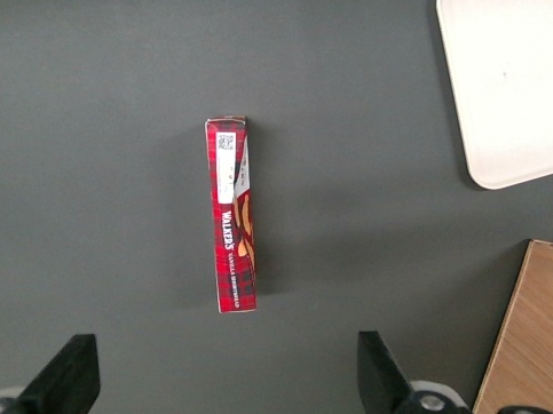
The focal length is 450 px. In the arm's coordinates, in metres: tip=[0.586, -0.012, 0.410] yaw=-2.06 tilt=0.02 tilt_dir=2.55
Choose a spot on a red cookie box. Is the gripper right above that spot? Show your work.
Red cookie box: pixel (232, 213)
Where the gripper would land: (245, 186)
Error right in the picture ≈ -0.012 m
Error up in the picture ≈ -0.024 m
Picture right, in the arm's axes = (cos(yaw), sin(yaw)) = (cos(-2.06), sin(-2.06)) = (-0.470, -0.883)
Picture up, in the arm's axes = (-sin(yaw), cos(yaw)) = (0.883, -0.470)
Move = error right × picture right + error up × picture up = -0.012 × (-0.470, -0.883) + (-0.024) × (0.883, -0.470) = (-0.016, 0.022) m
Goal = tip + move = (0.586, -0.012) + (-0.016, 0.022) = (0.570, 0.010) m
Length of the move = √((-0.016)² + 0.022²) = 0.027 m
Lined up (within 0.02 m)? 0.027 ≥ 0.02, so no
